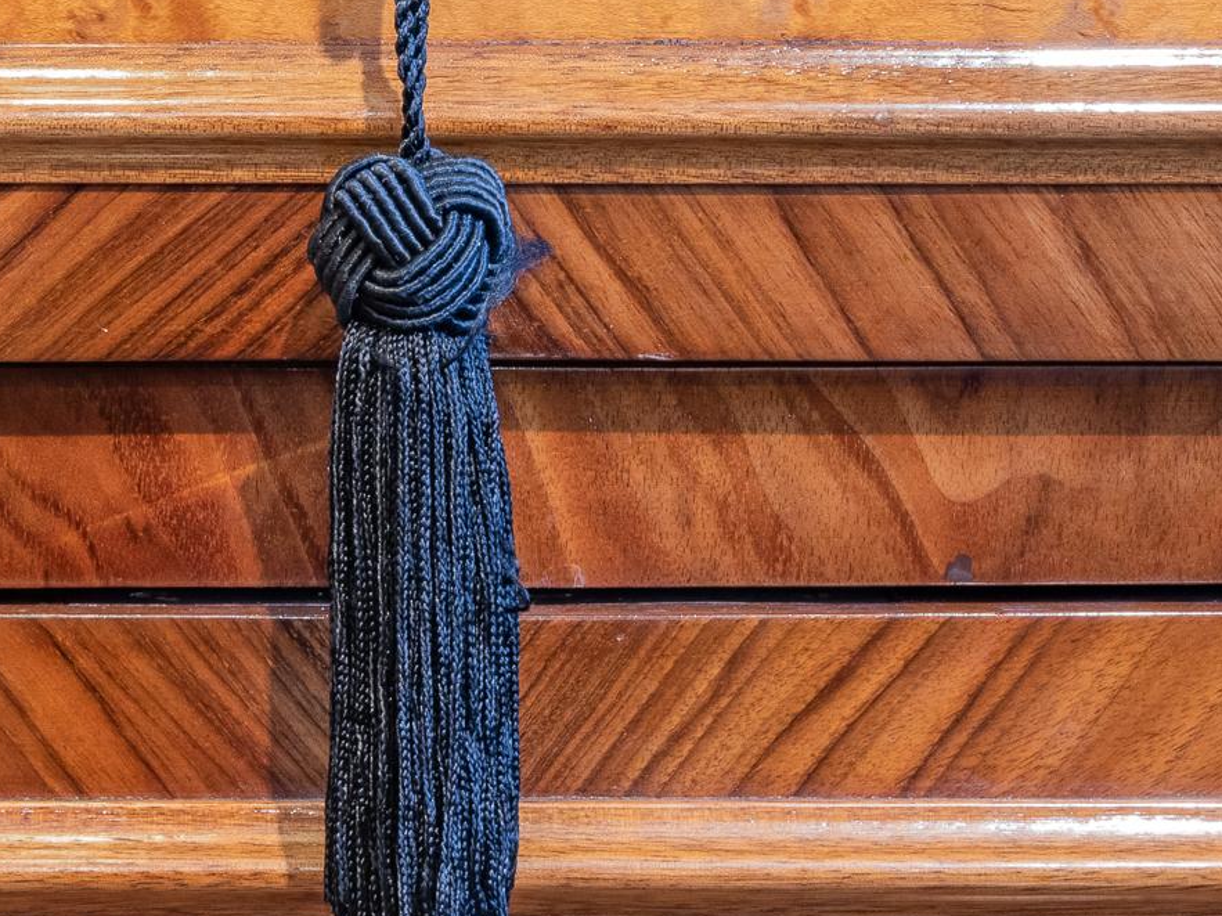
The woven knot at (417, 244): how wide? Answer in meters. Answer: 0.033
